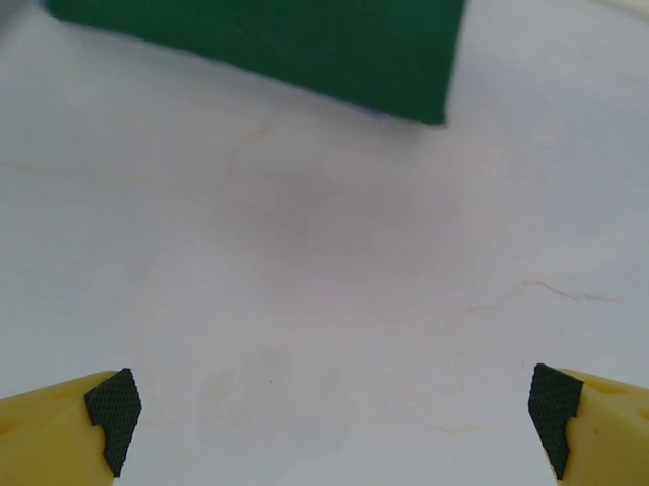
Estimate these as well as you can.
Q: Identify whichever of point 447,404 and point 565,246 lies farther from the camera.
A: Point 565,246.
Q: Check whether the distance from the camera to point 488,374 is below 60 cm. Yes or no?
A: Yes.
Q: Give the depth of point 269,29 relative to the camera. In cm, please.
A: 26.4 cm.
